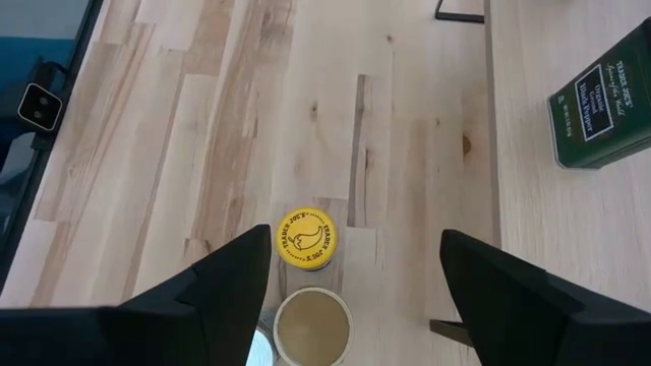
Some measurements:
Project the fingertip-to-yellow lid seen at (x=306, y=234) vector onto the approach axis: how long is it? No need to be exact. 13 cm.
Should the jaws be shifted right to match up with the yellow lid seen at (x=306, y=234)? No.
